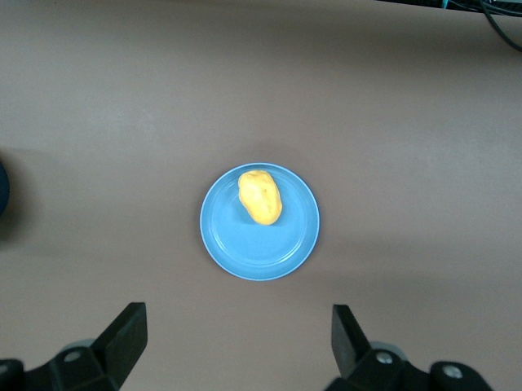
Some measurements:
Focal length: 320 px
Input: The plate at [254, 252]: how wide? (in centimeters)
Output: 20.1 cm
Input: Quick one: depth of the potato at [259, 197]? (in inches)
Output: 19.3 in
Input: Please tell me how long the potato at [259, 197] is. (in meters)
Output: 0.090 m
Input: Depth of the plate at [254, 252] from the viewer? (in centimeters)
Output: 54.4 cm
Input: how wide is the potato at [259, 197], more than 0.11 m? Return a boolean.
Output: false
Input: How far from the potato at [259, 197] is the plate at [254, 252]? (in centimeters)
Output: 10.9 cm
